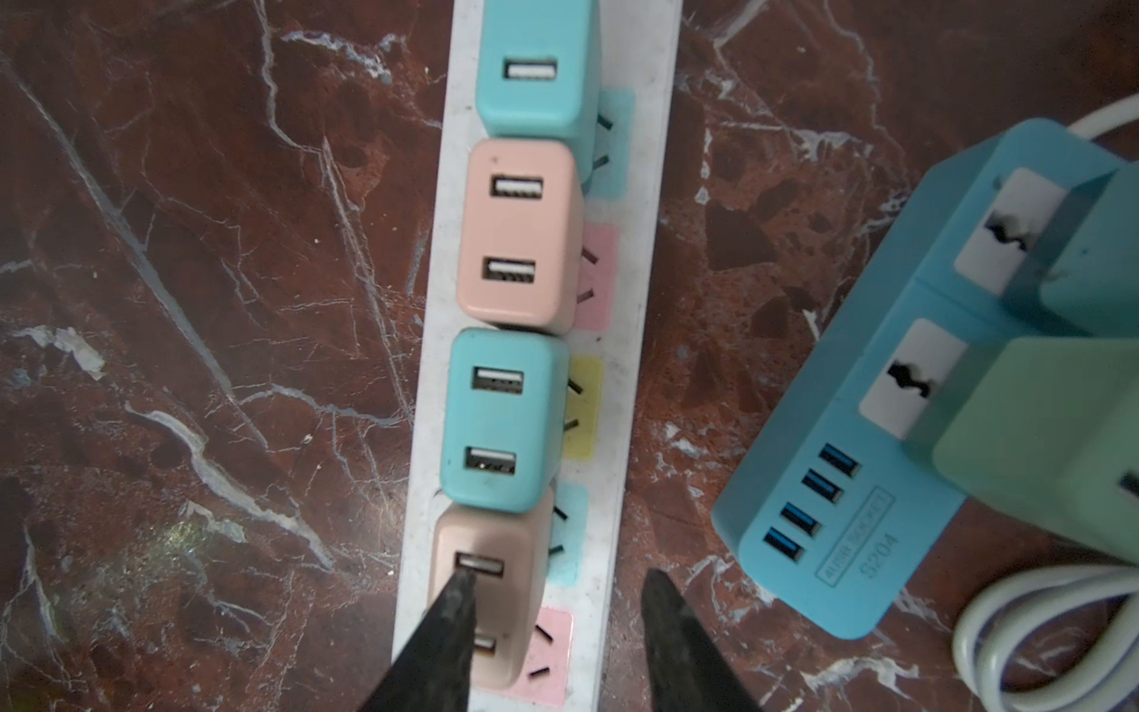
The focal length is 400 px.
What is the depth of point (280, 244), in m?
0.184
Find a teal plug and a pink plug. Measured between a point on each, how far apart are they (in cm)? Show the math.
Teal plug: pixel (502, 419), depth ≈ 9.5 cm
Pink plug: pixel (518, 592), depth ≈ 9.7 cm
Gap across the image ≈ 3.9 cm
Depth gap = 9.7 - 9.5 = 0.2 cm
Total distance = √(gap across the image² + depth gap²) = √(3.9² + 0.2²) = 3.9 cm
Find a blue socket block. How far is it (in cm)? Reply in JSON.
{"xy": [832, 493], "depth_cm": 13.3}
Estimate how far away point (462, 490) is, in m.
0.097
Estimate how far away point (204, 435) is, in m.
0.192
